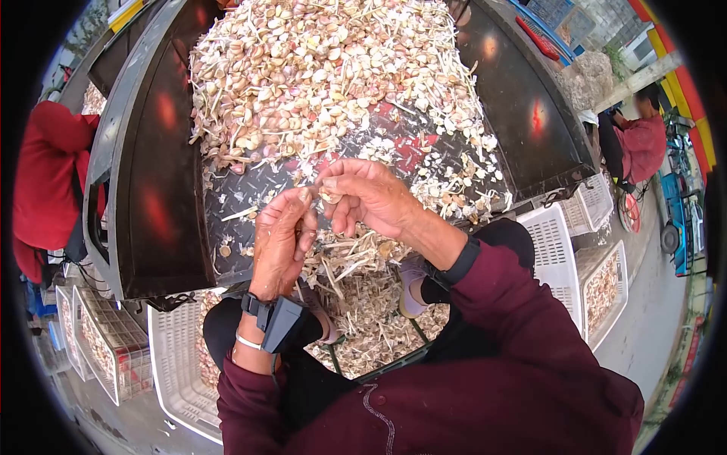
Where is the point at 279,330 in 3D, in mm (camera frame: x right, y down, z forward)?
(-95, 113, 221)

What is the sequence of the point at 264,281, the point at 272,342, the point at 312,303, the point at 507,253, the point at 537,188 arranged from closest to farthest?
the point at 272,342 < the point at 264,281 < the point at 507,253 < the point at 537,188 < the point at 312,303

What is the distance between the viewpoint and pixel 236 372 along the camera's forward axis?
0.708 ft

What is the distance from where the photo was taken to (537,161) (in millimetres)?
359

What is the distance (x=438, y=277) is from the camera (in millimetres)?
315

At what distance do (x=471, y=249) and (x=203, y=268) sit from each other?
0.43 m

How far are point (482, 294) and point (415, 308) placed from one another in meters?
0.41

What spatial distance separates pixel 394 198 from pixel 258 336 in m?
0.23

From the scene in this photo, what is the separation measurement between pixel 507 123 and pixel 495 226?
250 millimetres

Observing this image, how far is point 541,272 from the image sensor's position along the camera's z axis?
0.69 metres

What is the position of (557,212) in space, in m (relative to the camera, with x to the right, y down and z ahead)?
(0.627, -0.042, 0.584)

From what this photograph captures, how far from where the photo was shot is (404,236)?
0.944 feet

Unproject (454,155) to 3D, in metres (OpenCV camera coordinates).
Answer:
(0.185, -0.148, 0.463)

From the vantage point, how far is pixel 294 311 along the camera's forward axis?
22.8 cm

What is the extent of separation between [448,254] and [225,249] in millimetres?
375

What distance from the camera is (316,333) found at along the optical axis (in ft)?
1.89

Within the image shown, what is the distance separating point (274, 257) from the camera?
24.8 centimetres

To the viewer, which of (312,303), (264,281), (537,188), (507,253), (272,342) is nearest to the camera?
(272,342)

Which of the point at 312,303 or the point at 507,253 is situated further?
the point at 312,303

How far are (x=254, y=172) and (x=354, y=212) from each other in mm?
255

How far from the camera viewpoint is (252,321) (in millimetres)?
239

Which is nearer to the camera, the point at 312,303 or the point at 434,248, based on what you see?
the point at 434,248
